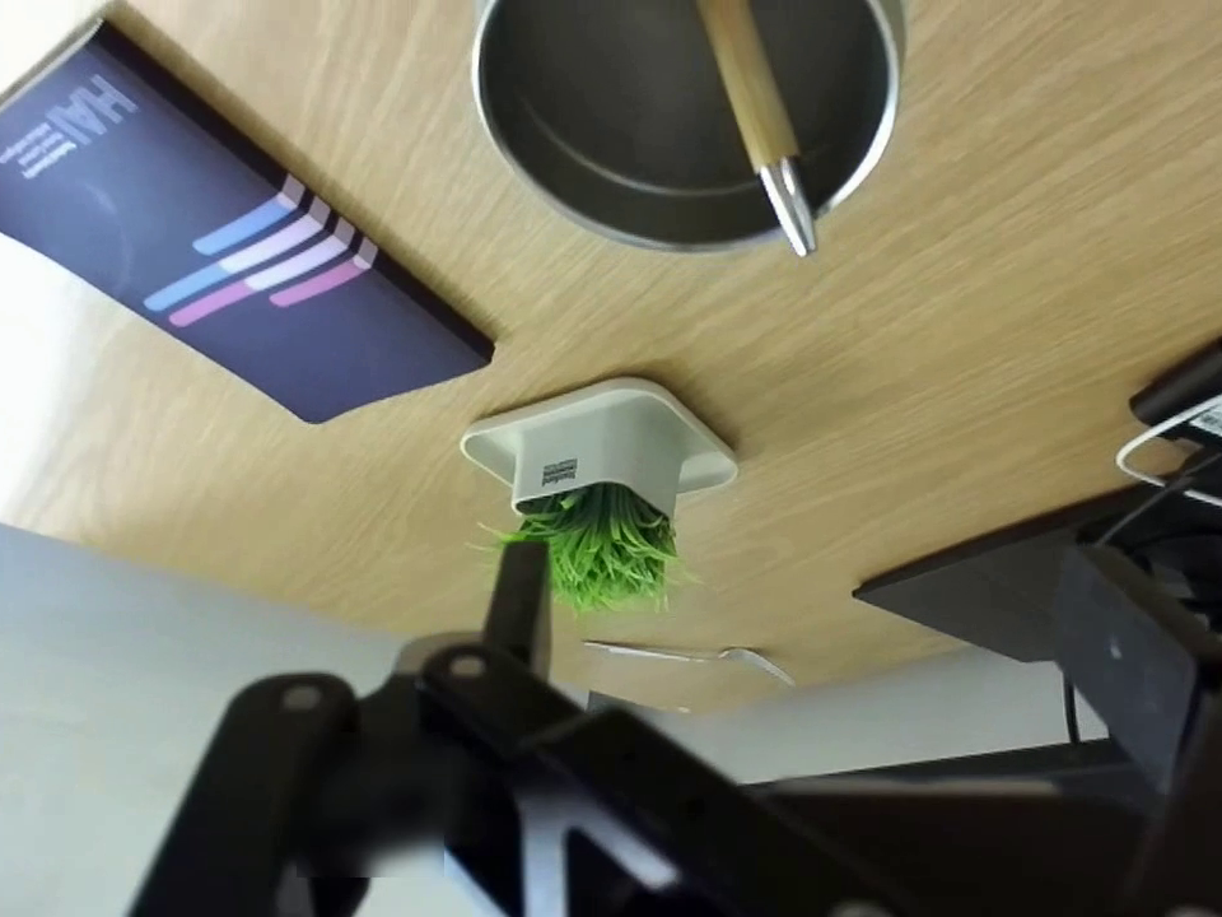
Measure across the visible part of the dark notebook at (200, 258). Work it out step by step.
Physical size ≈ 20.9 cm
Edge pixels: (8, 100), (373, 400)
Size in pixels = √((373 − 8)² + (400 − 100)²) = 472 px
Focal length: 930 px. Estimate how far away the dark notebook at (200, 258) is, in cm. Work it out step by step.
Depth = focal length × physical size ÷ size in pixels = 930 × 20.9 ÷ 472 = 41.2 cm
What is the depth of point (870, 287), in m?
0.416
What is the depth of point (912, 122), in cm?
33.7
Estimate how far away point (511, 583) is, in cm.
14.0
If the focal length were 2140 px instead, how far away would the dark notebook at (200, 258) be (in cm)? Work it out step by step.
Depth = focal length × physical size ÷ size in pixels = 2140 × 20.9 ÷ 472 = 94.8 cm
